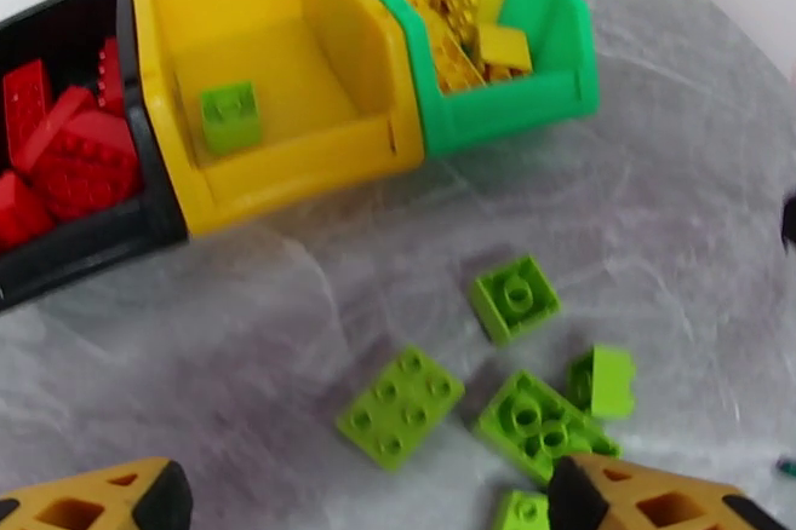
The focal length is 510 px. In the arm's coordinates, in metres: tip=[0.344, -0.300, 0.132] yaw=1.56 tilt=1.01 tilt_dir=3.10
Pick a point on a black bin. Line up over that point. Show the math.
Black bin: pixel (59, 261)
Where the gripper would land: (360, 495)
Offset right in the image ~ -0.144 m
Offset up in the image ~ 0.089 m
Image right, in the arm's axes = (cos(yaw), sin(yaw)) = (cos(1.56), sin(1.56)) = (0.011, 1.000)
Image up, in the arm's axes = (-sin(yaw), cos(yaw)) = (-1.000, 0.011)
Move = offset right * image right + offset up * image up = -0.144 * (0.011, 1.000) + 0.089 * (-1.000, 0.011) = (-0.091, -0.143) m
New position = tip + move = (0.344, -0.300) + (-0.091, -0.143) = (0.253, -0.443) m
Length of the move = sqrt((-0.091)**2 + (-0.143)**2) = 0.169 m
Already lined up (within 0.02 m)? 0.169 >= 0.02, so no
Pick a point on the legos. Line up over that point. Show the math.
Legos: pixel (400, 405)
Where the gripper would land: (360, 495)
Offset right in the image ~ 0.016 m
Offset up in the image ~ 0.037 m
Image right, in the arm's axes = (cos(yaw), sin(yaw)) = (cos(1.56), sin(1.56)) = (0.011, 1.000)
Image up, in the arm's axes = (-sin(yaw), cos(yaw)) = (-1.000, 0.011)
Move = offset right * image right + offset up * image up = 0.016 * (0.011, 1.000) + 0.037 * (-1.000, 0.011) = (-0.037, 0.016) m
New position = tip + move = (0.344, -0.300) + (-0.037, 0.016) = (0.307, -0.284) m
Length of the move = sqrt((-0.037)**2 + 0.016**2) = 0.040 m
Already lined up (within 0.02 m)? 0.040 >= 0.02, so no
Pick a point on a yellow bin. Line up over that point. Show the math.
Yellow bin: pixel (291, 165)
Where the gripper would land: (360, 495)
Offset right in the image ~ -0.035 m
Offset up in the image ~ 0.140 m
Image right, in the arm's axes = (cos(yaw), sin(yaw)) = (cos(1.56), sin(1.56)) = (0.011, 1.000)
Image up, in the arm's axes = (-sin(yaw), cos(yaw)) = (-1.000, 0.011)
Move = offset right * image right + offset up * image up = -0.035 * (0.011, 1.000) + 0.140 * (-1.000, 0.011) = (-0.140, -0.033) m
New position = tip + move = (0.344, -0.300) + (-0.140, -0.033) = (0.204, -0.333) m
Length of the move = sqrt((-0.140)**2 + (-0.033)**2) = 0.144 m
Already lined up (within 0.02 m)? 0.144 >= 0.02, so no
